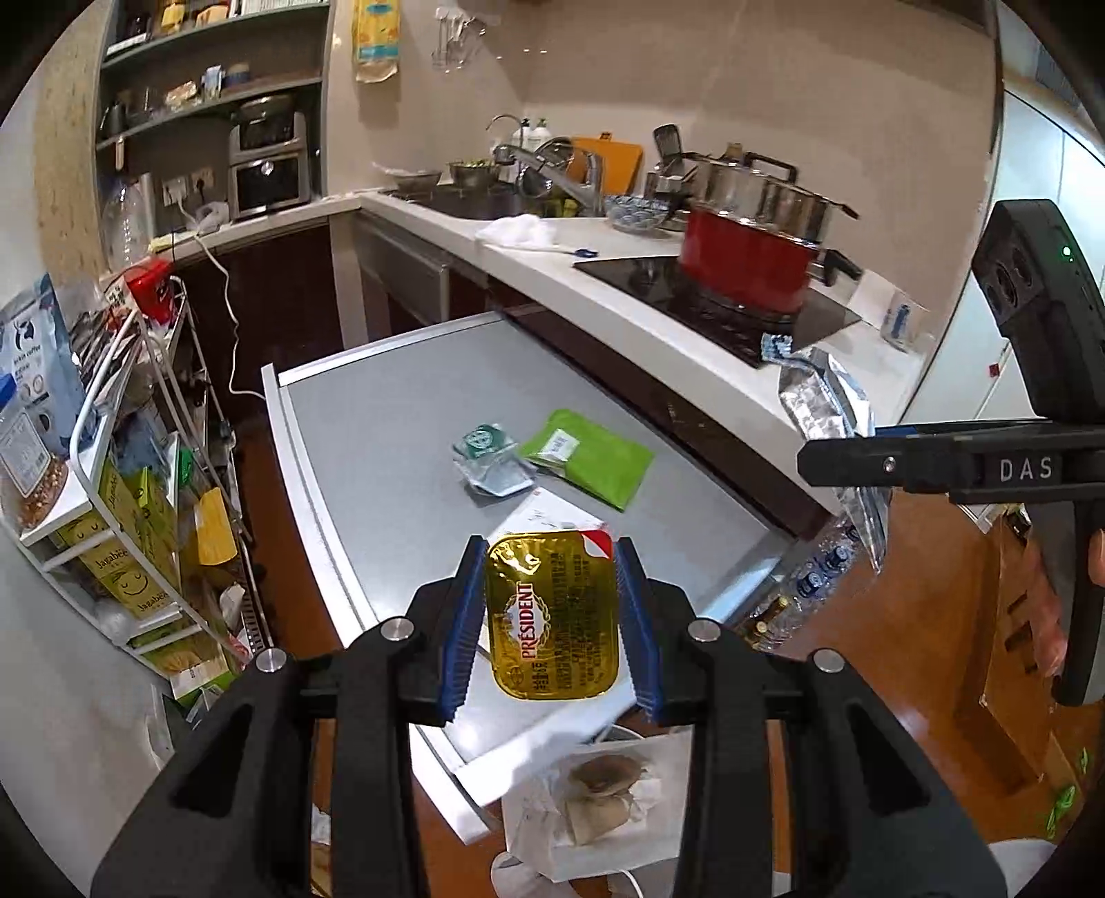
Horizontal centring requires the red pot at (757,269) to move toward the left.
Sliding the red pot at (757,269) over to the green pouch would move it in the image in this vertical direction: down.
